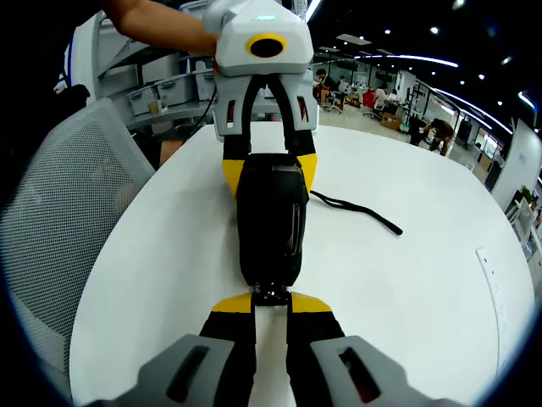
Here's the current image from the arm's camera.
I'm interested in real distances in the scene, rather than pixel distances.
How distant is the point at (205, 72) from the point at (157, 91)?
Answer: My estimate is 43.0 cm.
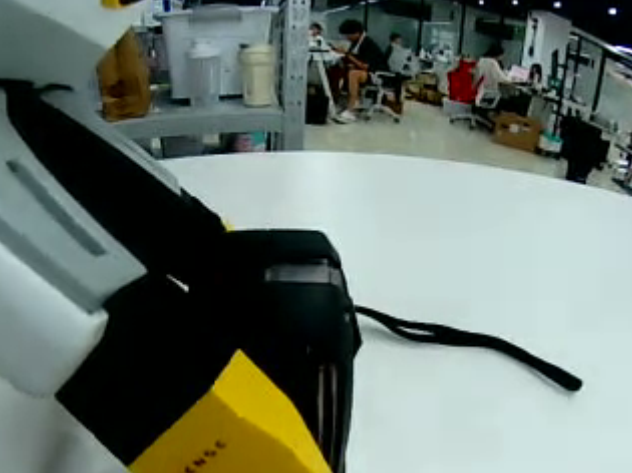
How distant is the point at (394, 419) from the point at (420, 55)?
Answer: My estimate is 571.5 cm.
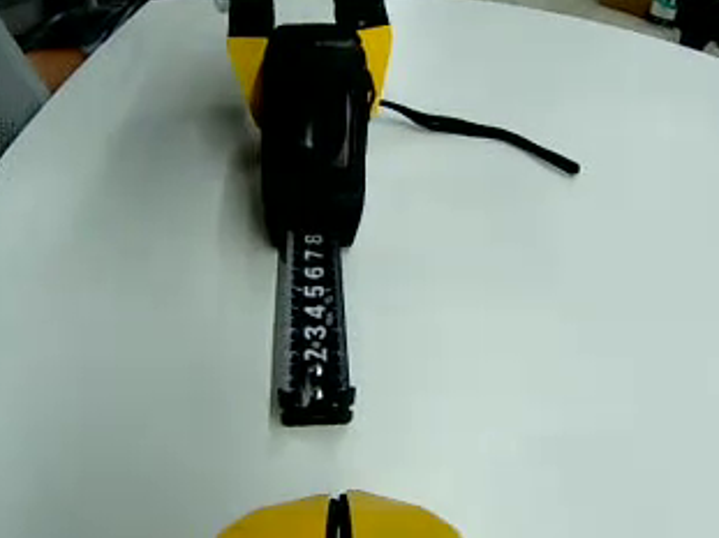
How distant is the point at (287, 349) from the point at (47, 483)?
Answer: My estimate is 10.2 cm.
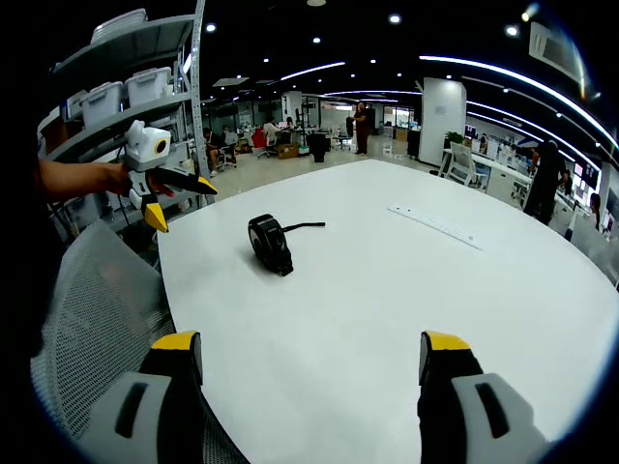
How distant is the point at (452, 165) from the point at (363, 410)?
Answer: My estimate is 321.4 cm.
